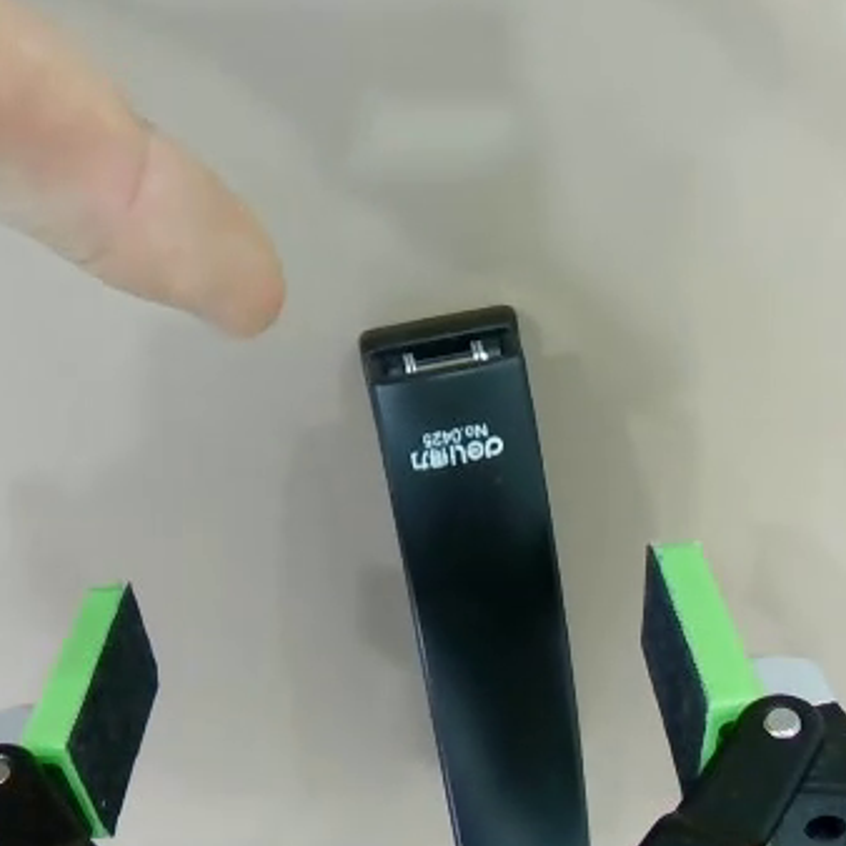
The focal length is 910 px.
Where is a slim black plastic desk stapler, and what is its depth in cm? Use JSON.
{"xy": [484, 616], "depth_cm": 15.7}
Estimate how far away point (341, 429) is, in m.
0.197
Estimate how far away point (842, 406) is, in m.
0.186
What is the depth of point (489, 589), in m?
0.157
